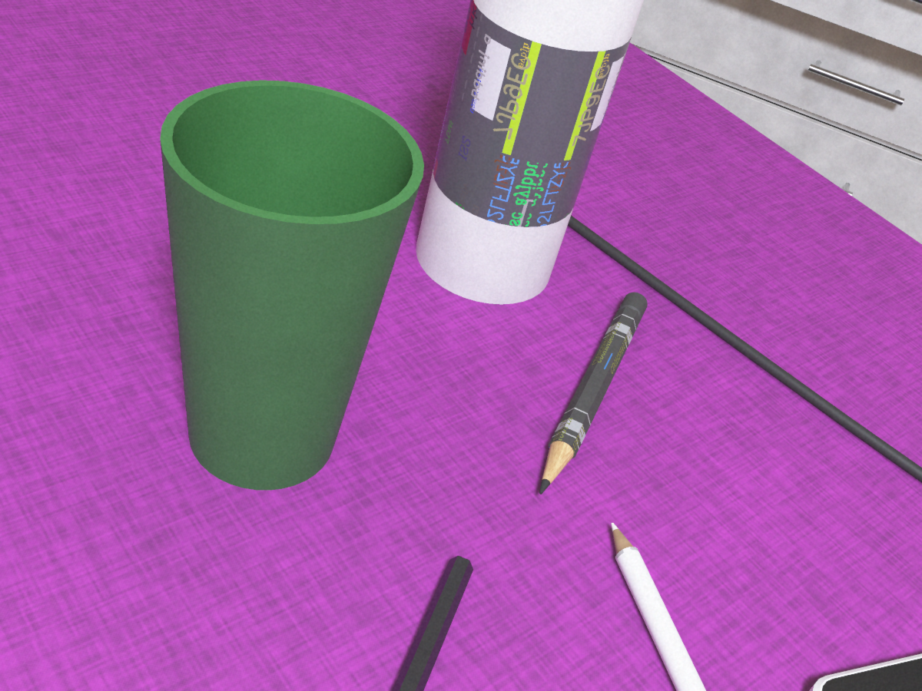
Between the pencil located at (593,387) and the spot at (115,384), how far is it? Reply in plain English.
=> Going straight from the spot at (115,384) to the pencil located at (593,387) covers 172 millimetres.
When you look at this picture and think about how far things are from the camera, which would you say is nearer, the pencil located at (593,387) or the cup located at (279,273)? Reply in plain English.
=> Of the cup located at (279,273) and the pencil located at (593,387), the one nearer the lens is the cup.
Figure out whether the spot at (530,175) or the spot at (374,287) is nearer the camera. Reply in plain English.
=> In this photo, of the spot at (374,287) and the spot at (530,175), the one closer to the camera is the spot at (374,287).
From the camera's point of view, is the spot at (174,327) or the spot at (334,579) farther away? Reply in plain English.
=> Between the spot at (174,327) and the spot at (334,579), the one that lies farther from the camera is the spot at (174,327).
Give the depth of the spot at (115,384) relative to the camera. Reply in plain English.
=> Looking through the camera, the spot at (115,384) is about 347 millimetres away.
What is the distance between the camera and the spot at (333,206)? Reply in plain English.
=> The spot at (333,206) lies at roughly 313 millimetres from the camera.
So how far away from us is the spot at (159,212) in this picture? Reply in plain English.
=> Looking through the camera, the spot at (159,212) is about 422 millimetres away.
